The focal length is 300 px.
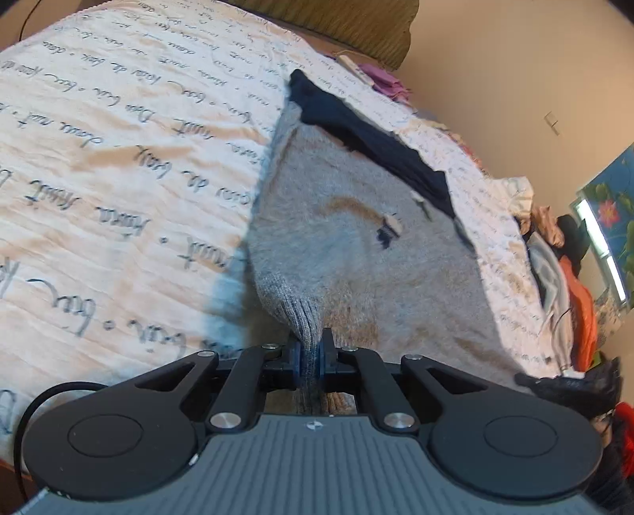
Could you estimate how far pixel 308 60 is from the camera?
56.8cm

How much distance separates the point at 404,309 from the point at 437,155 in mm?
630

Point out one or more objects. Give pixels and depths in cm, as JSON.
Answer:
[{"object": "grey knitted sweater", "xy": [357, 254], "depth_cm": 28.2}, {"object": "bedspread", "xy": [119, 166], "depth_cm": 18.0}, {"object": "navy garment", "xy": [377, 147], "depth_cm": 45.1}, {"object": "small embroidered motif", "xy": [390, 228], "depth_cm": 35.6}]

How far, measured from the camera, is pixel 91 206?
6.07 inches

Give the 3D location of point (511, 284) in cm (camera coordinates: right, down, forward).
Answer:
(46.7, 4.1, 58.1)

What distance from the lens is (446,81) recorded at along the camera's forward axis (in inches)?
69.28

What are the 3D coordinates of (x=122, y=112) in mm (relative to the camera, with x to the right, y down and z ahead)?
(-174, -141, 202)

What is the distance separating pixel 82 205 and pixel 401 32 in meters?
2.12

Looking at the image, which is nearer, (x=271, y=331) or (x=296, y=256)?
(x=271, y=331)

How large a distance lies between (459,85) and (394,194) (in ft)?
6.78

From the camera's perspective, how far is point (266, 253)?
0.21 meters

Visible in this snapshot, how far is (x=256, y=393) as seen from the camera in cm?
7.4

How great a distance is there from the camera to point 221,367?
9.3 centimetres

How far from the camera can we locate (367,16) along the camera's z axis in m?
1.15

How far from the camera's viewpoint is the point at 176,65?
284 mm

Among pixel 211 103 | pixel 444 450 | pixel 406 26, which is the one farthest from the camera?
pixel 406 26

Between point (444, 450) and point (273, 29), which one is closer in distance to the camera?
point (444, 450)

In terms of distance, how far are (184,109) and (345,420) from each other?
30.7cm
